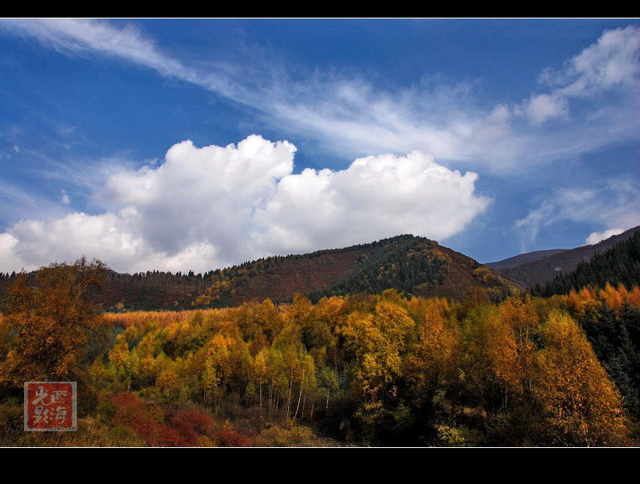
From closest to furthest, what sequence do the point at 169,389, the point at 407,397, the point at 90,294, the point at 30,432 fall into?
1. the point at 30,432
2. the point at 90,294
3. the point at 407,397
4. the point at 169,389

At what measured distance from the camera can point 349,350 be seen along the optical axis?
59.5 m

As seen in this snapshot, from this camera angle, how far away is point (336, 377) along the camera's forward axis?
5212 centimetres

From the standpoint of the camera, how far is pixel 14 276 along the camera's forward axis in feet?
74.6

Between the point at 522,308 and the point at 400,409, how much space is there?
31376 millimetres

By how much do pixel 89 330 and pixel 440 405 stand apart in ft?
94.0

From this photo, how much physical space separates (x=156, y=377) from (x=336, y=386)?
36647 millimetres

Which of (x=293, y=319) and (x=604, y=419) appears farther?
(x=293, y=319)

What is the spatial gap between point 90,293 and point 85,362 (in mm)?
4990

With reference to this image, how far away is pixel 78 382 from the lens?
23.5m

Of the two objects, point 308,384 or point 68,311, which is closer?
point 68,311

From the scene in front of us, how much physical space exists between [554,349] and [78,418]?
34.2 meters

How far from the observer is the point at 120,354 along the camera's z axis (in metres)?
67.4

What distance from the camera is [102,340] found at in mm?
25016

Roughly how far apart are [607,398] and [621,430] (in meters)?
3.56

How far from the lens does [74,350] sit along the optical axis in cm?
2219

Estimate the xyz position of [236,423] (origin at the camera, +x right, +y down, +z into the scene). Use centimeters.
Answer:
(-1029, 2235, 4203)

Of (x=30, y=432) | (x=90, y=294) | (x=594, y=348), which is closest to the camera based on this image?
(x=30, y=432)

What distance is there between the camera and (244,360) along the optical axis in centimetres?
5491

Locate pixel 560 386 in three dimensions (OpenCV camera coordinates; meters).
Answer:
(16.46, 9.91, 23.38)

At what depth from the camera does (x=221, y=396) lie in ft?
174

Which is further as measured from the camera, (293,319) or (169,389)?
(293,319)

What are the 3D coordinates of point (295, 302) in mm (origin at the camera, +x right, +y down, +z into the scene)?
(-5256, 12925, 73562)
